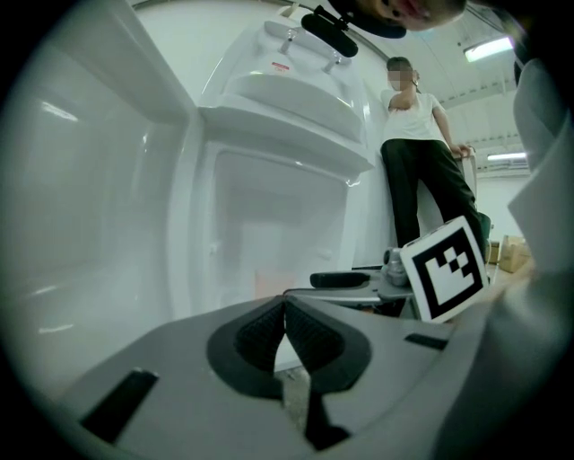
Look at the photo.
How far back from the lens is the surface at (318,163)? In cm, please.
20.8 cm
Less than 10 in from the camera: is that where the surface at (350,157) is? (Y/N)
Y
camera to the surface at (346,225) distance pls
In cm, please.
24.0 cm
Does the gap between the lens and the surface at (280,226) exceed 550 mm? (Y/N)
N
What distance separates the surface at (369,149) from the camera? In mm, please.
196 mm
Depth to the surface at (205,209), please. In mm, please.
158 mm
